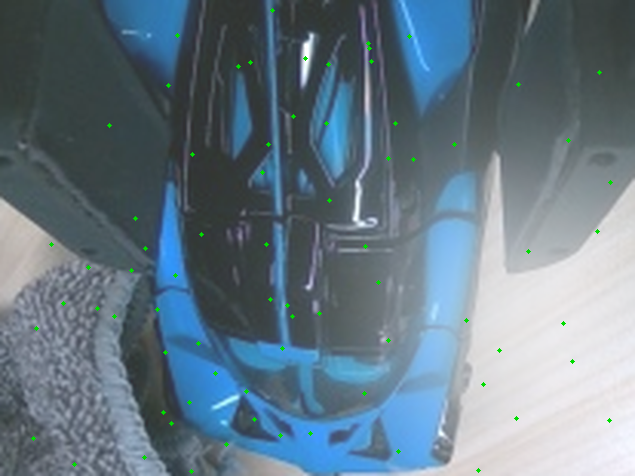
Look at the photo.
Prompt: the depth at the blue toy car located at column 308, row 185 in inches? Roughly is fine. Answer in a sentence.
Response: In this image, the depth of the blue toy car located at column 308, row 185 is roughly 4 inches.

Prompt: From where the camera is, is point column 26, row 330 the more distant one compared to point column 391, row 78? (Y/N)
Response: Y

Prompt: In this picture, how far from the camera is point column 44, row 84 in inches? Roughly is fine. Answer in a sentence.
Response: From the lens, point column 44, row 84 is about 3 inches away.

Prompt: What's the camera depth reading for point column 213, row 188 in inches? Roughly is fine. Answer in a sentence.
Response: The distance from the camera to point column 213, row 188 is 4 inches.

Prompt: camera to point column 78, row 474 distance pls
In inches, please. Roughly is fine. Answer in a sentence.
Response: The camera sees point column 78, row 474 at a depth of 6 inches.

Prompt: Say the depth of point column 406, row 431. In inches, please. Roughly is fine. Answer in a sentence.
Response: Point column 406, row 431 is at a depth of 6 inches.

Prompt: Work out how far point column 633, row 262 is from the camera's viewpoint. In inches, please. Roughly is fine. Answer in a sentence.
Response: The range from the camera to point column 633, row 262 is 5 inches.

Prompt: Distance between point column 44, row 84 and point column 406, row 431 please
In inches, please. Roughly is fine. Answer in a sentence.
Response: A string stretched from point column 44, row 84 to point column 406, row 431 would measure 4 inches.

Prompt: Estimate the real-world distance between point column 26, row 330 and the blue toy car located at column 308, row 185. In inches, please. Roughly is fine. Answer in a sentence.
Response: As the crow flies, point column 26, row 330 to the blue toy car located at column 308, row 185 is 3 inches.

